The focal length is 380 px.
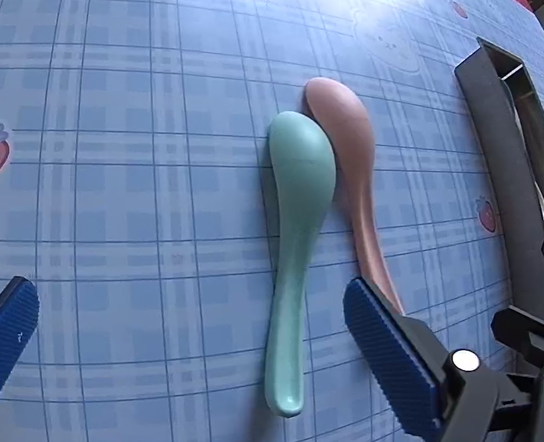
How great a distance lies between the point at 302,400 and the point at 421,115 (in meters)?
0.204

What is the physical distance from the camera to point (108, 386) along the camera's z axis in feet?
0.437

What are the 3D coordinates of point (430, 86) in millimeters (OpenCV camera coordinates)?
(129, -100, 272)

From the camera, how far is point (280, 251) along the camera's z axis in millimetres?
174

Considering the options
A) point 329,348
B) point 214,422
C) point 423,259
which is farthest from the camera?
point 423,259

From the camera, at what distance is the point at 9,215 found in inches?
5.09

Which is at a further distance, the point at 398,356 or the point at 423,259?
the point at 423,259

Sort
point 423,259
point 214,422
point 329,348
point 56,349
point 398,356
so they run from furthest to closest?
point 423,259 > point 329,348 > point 214,422 > point 56,349 > point 398,356

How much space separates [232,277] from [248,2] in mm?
167

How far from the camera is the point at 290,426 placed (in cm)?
16.2

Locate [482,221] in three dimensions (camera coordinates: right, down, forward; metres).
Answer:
(0.161, 0.005, 0.259)

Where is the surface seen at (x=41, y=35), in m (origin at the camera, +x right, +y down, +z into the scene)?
(-0.113, -0.093, 0.150)

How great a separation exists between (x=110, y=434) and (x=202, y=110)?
15.4cm

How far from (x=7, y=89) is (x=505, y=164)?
33.5cm

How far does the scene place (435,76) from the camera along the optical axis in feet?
0.920

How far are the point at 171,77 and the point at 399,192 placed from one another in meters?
0.147

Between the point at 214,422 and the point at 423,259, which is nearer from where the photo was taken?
the point at 214,422

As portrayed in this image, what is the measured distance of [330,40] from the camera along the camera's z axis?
0.235m

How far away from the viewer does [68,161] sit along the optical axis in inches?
5.72

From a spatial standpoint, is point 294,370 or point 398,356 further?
point 294,370

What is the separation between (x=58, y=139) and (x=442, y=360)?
6.40 inches

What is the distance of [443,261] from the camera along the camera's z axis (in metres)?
0.229

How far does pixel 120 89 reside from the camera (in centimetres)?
16.3
